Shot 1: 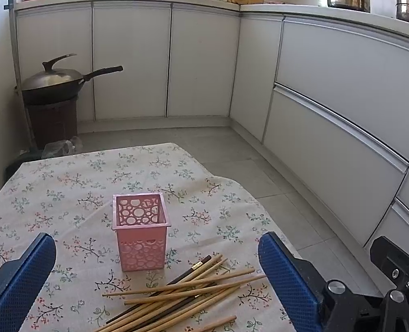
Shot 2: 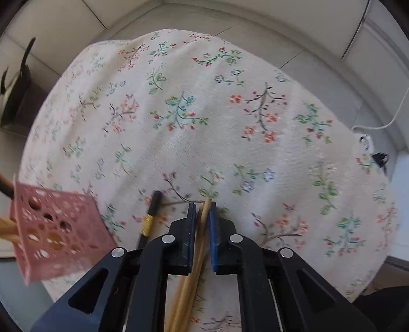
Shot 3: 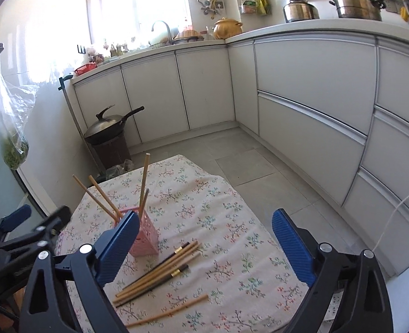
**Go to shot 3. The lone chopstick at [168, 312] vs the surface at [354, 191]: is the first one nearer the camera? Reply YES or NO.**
YES

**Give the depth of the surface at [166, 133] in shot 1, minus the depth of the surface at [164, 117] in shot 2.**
50.0 inches

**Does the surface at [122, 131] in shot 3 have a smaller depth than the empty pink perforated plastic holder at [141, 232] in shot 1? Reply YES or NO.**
NO

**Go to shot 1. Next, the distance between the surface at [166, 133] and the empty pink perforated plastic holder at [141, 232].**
45.1 inches

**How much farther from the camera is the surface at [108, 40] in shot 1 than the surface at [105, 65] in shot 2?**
35.0 inches

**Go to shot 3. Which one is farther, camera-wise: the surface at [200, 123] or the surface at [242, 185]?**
the surface at [200, 123]

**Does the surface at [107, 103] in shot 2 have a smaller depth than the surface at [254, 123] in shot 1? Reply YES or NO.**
YES

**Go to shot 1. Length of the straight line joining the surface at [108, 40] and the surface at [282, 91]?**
34.2 inches

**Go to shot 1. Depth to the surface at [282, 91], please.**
41.6 inches

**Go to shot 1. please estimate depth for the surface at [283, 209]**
38.4 inches

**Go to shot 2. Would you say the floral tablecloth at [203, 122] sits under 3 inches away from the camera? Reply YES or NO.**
NO

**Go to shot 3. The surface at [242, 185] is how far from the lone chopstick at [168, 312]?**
29.3 inches

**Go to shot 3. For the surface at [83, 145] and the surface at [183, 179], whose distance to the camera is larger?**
the surface at [83, 145]

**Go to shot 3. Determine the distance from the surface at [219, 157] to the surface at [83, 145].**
38.7 inches

